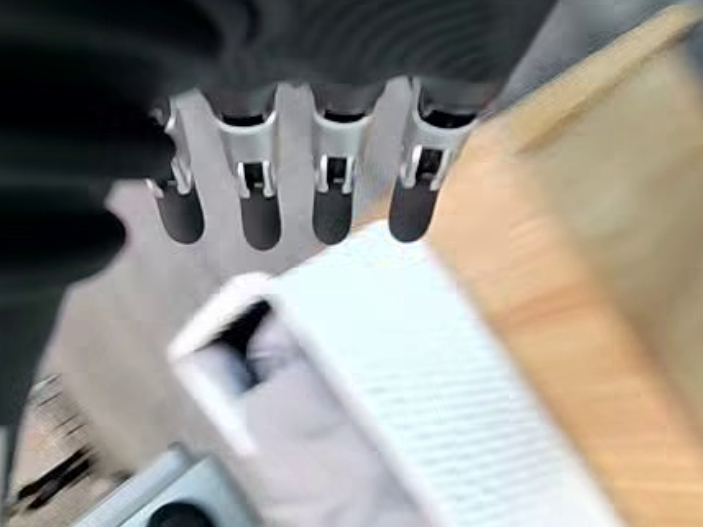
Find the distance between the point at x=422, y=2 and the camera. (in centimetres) 7.7
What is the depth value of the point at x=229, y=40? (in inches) 2.6
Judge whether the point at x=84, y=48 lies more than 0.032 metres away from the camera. yes
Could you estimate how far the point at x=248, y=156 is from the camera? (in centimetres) 16.1
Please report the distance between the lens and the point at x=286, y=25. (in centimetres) 7.3
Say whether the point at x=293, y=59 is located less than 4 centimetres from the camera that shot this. no
